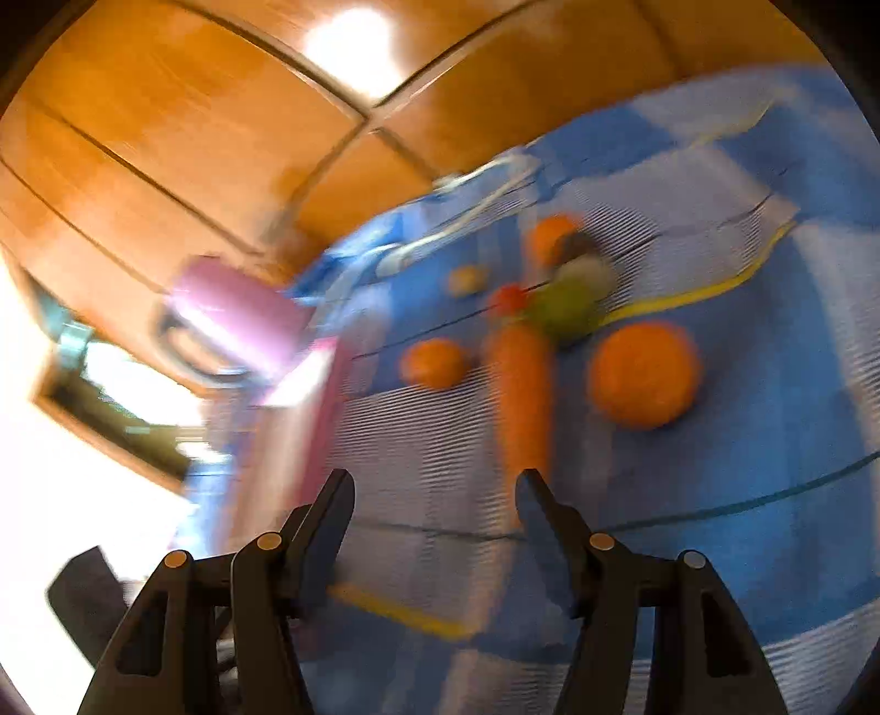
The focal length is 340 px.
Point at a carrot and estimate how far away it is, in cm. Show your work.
Location: (517, 348)
Edges: (495, 408), (551, 405)
Span in pixels = √((551 - 495)² + (408 - 405)²) = 56 px
True span ≈ 2.6 cm
Distance = focal length · true span / span in pixels = 340 · 2.6 / 56 = 15.8 cm
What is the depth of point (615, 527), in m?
0.10
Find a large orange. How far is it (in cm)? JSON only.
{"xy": [646, 370], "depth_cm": 10.2}
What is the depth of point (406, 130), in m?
0.36
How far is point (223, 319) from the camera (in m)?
0.42
